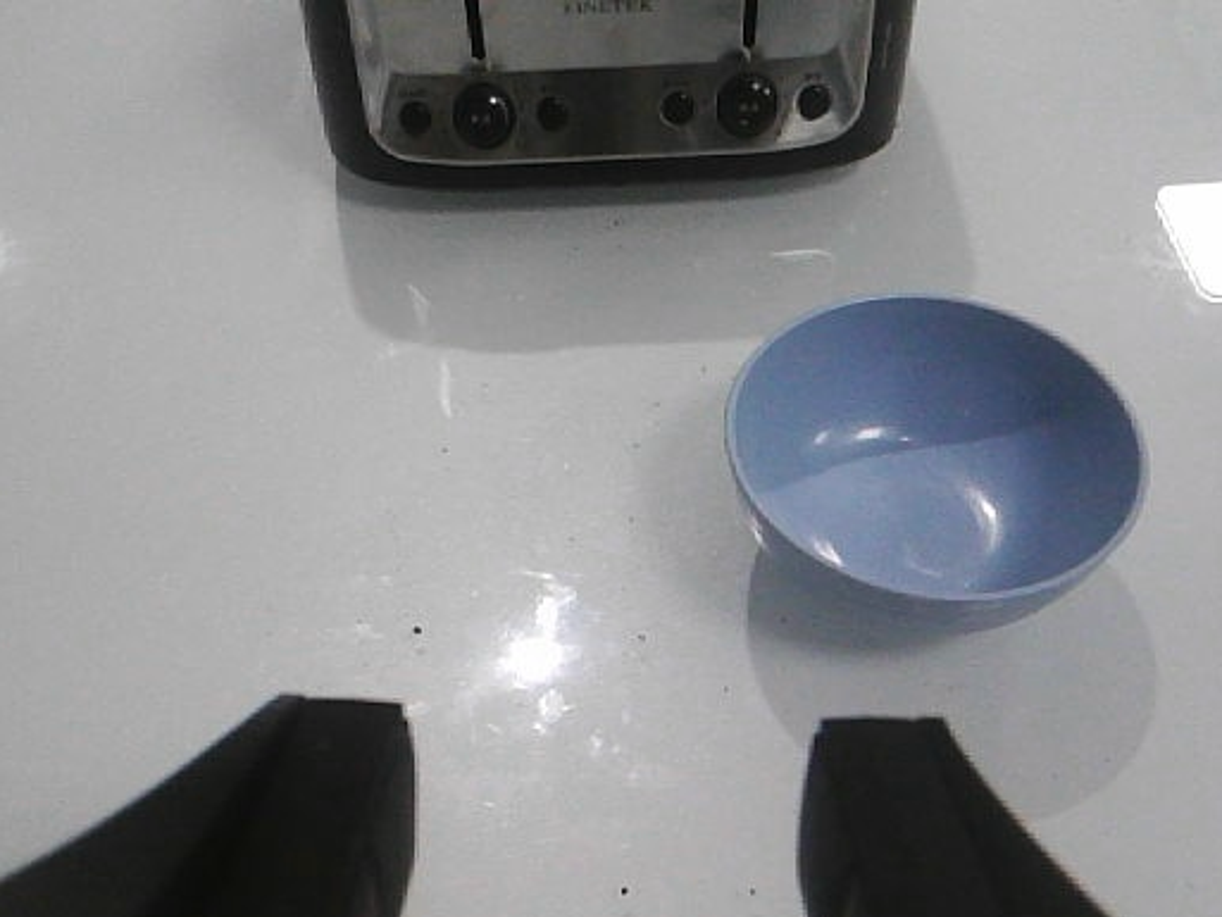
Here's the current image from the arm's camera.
* **the blue bowl depth value (cm):** 44.2
* **width of the blue bowl (cm):** 13.3
